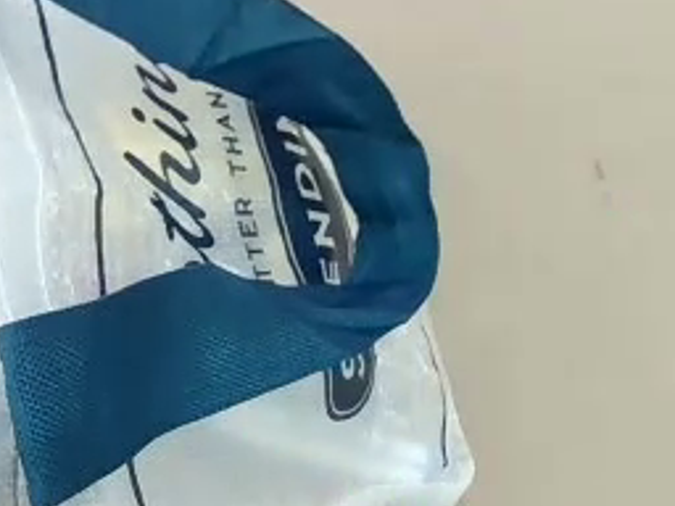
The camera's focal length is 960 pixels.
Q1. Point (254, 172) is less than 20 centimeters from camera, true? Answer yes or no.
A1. no

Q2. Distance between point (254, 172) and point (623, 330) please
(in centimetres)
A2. 22.3 centimeters

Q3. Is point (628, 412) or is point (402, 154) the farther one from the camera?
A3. point (628, 412)

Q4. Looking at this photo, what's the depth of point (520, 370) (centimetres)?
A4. 44.9 centimeters

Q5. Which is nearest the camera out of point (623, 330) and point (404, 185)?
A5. point (404, 185)

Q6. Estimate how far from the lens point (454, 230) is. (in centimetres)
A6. 46.1 centimeters

